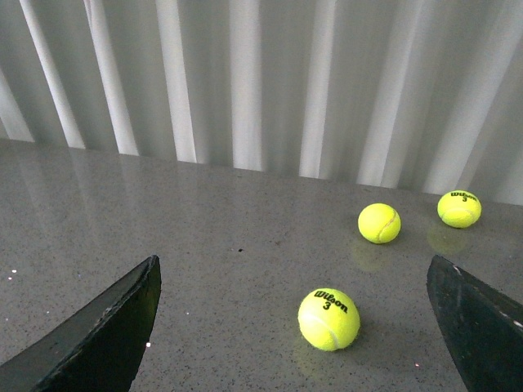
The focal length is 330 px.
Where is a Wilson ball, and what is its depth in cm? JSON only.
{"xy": [328, 314], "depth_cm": 35.6}
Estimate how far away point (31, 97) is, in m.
0.807
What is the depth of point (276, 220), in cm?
59.8
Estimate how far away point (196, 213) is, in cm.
60.8
